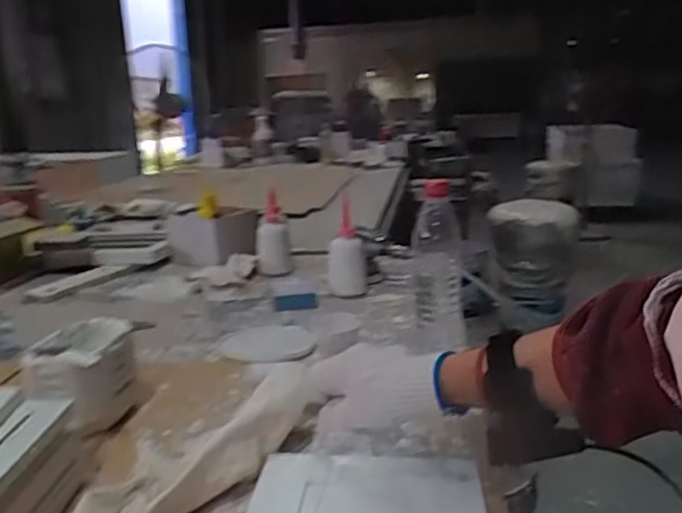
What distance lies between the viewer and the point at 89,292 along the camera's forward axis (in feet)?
3.769

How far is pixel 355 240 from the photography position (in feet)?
3.582

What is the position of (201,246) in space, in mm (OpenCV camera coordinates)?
(-299, -21, 1396)

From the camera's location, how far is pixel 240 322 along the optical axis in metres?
0.975

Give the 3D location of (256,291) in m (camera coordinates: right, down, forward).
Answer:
(-0.140, 0.057, 1.077)

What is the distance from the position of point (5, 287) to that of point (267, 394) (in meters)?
0.776

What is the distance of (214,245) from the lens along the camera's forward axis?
4.587 feet

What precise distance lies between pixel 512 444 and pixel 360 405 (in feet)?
0.387

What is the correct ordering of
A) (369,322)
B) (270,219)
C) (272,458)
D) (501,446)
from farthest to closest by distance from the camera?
(270,219) → (369,322) → (272,458) → (501,446)

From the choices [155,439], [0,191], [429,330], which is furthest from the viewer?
[0,191]

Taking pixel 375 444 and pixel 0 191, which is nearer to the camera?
pixel 375 444

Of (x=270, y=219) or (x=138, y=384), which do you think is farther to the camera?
(x=270, y=219)

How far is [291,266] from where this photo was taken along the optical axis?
1286 mm

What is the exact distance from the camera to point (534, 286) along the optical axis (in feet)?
8.990

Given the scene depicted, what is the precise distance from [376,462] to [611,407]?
0.210 metres

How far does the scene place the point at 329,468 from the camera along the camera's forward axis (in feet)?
1.774

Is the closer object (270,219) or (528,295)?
(270,219)

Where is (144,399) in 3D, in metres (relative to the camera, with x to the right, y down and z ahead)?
(-0.212, 0.154, 0.705)

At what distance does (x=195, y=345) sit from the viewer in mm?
865

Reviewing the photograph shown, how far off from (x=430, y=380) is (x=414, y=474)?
3.43 inches

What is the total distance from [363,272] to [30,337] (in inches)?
20.85

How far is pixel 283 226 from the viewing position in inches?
46.65

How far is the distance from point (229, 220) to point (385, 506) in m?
0.907
